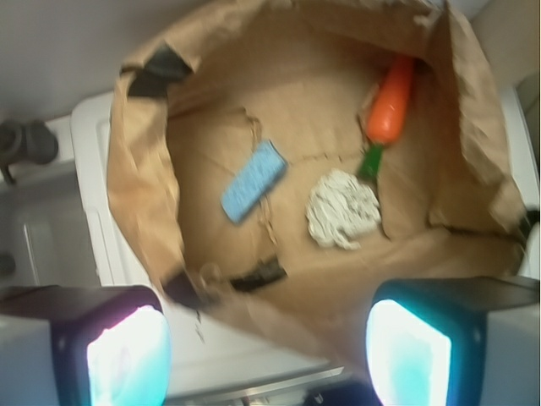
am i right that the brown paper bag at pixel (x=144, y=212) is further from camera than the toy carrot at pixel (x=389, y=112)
no
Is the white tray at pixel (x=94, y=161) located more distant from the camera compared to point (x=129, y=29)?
yes
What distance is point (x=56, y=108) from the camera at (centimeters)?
25.9 cm
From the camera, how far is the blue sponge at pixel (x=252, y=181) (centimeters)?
22.6 cm
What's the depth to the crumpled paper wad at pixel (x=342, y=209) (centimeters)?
21.9 cm
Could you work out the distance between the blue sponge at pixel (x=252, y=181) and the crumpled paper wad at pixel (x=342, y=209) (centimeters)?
7.5 cm
